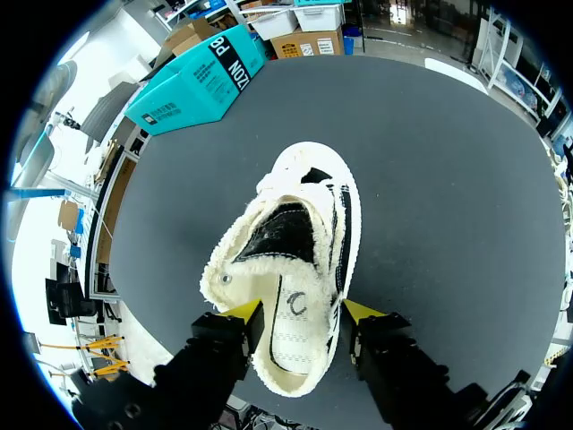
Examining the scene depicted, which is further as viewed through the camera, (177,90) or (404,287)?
(177,90)

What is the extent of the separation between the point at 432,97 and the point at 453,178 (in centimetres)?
18.0

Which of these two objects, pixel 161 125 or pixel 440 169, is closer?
pixel 440 169

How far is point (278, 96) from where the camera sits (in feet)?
0.94

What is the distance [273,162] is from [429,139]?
0.750 ft

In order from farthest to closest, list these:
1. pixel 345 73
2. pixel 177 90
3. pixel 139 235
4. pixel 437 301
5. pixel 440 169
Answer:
1. pixel 139 235
2. pixel 345 73
3. pixel 177 90
4. pixel 440 169
5. pixel 437 301

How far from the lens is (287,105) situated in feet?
0.90

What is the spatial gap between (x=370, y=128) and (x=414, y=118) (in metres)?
0.08

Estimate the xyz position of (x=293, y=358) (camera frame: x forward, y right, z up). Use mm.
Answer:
(167, -6, -140)

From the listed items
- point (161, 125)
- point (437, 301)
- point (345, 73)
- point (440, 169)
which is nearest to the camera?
point (437, 301)

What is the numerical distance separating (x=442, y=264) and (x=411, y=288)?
0.05 m

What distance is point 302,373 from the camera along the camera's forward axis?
0.521ft

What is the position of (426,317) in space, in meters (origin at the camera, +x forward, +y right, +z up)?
(0.154, 0.140, -0.098)

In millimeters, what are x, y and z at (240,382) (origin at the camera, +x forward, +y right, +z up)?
(183, -79, -209)

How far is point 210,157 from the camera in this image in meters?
0.29

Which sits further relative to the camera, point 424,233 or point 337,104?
point 337,104

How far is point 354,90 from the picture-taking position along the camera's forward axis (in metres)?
0.25

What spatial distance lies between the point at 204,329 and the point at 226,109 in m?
0.39

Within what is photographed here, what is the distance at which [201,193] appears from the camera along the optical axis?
27.1 cm

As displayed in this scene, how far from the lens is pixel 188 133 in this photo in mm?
337

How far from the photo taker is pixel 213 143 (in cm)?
29.6

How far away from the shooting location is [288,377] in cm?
15.2

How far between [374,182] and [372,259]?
0.295 ft
